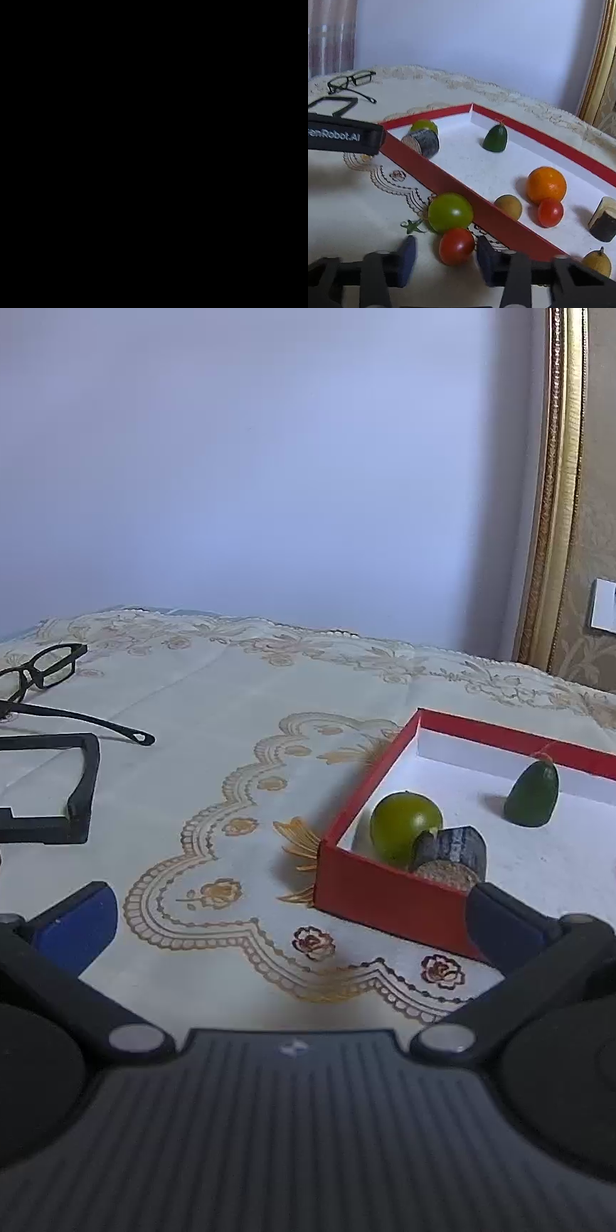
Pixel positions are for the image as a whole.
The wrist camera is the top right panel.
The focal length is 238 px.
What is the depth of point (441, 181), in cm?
21.2
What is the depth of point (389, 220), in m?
0.20
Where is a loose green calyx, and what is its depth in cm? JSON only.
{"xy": [413, 226], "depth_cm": 19.4}
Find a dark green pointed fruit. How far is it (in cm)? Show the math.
Location: (495, 139)
Edge pixels: (487, 134), (507, 142)
Apparent span = √((507 - 487)² + (142 - 134)²) = 22 px
Physical span ≈ 2.9 cm
Depth = focal length · physical span / apparent span = 238 · 2.9 / 22 = 31.4 cm
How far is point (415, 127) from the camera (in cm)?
28.7
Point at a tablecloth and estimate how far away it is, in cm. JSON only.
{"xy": [327, 195], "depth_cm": 20.7}
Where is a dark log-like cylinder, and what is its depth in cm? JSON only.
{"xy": [607, 219], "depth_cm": 18.8}
